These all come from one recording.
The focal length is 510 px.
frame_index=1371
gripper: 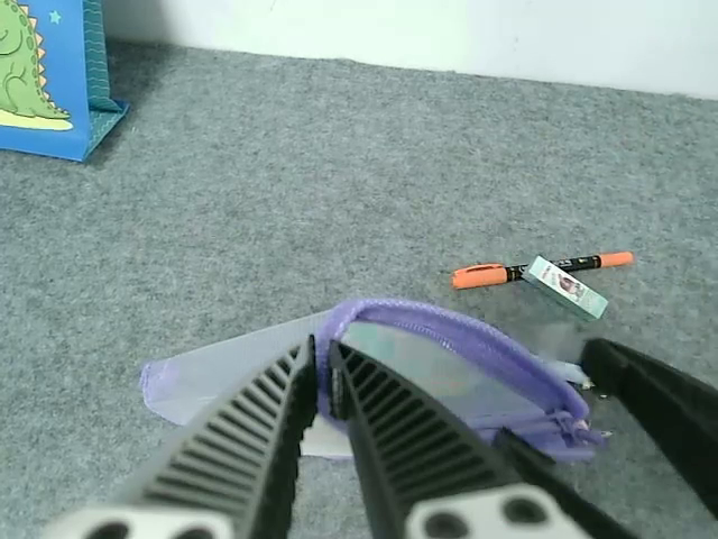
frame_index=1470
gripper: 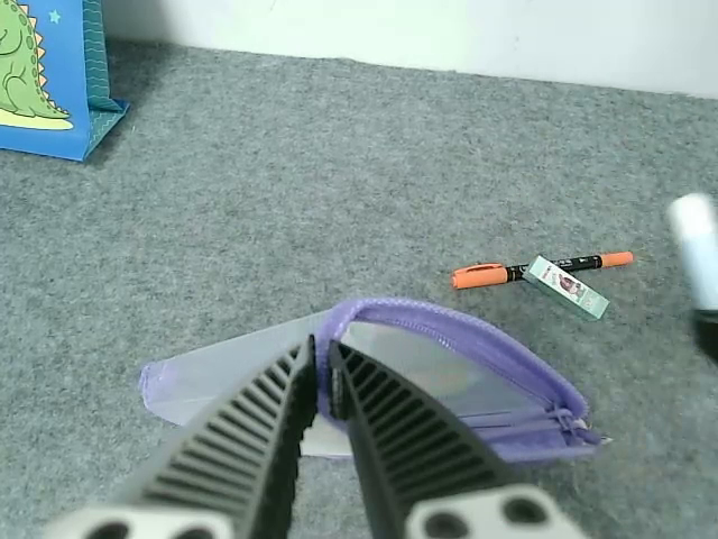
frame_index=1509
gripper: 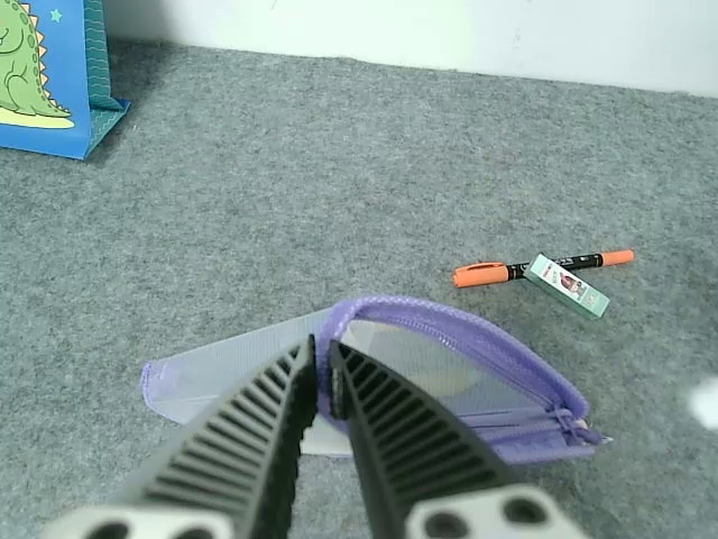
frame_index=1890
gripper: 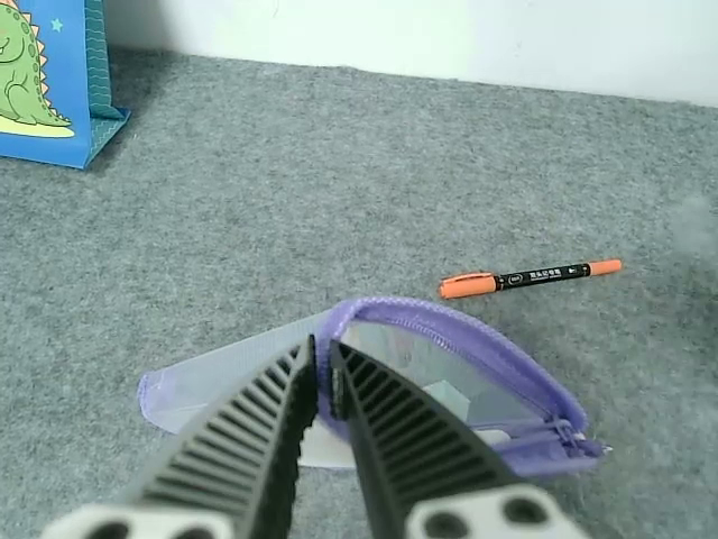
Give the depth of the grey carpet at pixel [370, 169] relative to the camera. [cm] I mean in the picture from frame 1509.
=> approximately 33.8 cm
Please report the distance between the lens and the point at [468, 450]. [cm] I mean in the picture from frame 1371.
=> approximately 9.1 cm
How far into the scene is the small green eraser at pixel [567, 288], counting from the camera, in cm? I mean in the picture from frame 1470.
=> approximately 32.5 cm
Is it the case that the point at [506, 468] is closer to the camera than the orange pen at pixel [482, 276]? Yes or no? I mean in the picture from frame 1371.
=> yes
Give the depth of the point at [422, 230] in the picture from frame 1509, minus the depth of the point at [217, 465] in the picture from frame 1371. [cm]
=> 24.1 cm
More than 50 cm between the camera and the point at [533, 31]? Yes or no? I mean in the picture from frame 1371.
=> no
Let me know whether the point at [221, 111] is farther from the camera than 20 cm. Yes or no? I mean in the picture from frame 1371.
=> yes
